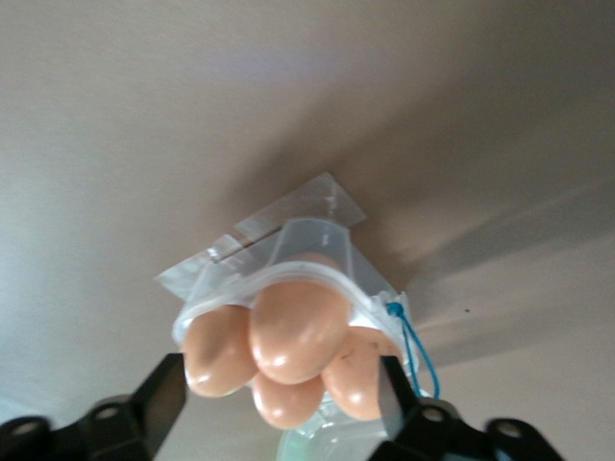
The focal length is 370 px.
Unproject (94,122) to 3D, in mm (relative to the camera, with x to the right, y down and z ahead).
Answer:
(-90, -46, 154)

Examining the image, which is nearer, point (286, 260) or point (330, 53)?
point (330, 53)

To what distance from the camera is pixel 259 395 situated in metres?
0.187

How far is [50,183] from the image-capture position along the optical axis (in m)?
0.181

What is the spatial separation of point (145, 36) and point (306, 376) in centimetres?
13.7

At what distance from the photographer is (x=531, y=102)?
125 millimetres

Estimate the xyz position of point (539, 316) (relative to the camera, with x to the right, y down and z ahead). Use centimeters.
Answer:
(12.6, 4.6, 20.3)

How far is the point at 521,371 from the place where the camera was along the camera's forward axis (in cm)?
24.3

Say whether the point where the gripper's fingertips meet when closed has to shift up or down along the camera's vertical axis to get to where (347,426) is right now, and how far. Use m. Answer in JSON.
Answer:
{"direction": "down", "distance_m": 0.062}

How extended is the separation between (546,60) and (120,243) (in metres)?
0.210

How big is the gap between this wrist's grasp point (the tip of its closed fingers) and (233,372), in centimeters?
2.4

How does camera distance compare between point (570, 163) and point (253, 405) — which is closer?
point (570, 163)

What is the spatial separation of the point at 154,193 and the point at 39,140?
53 millimetres

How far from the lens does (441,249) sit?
0.177 m

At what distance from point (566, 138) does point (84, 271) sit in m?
0.258

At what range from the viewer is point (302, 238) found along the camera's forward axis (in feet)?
0.553

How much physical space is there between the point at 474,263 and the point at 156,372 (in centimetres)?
14.8

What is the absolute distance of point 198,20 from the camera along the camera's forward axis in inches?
4.74

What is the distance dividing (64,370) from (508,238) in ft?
1.252

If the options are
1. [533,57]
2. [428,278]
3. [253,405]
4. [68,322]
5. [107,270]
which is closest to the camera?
[533,57]

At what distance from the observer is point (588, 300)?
0.188 metres

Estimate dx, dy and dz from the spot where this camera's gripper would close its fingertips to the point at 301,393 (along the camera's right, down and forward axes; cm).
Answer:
(0.6, 2.1, 2.2)

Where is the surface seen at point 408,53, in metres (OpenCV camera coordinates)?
(0.032, -0.058, 0.119)

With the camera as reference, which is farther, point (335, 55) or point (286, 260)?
point (286, 260)

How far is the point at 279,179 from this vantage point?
162 mm

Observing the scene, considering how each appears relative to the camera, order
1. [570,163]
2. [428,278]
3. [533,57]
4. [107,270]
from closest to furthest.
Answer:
[533,57]
[570,163]
[428,278]
[107,270]

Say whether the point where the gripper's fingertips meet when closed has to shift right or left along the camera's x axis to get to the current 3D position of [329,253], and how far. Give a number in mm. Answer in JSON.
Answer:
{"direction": "right", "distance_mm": 19}
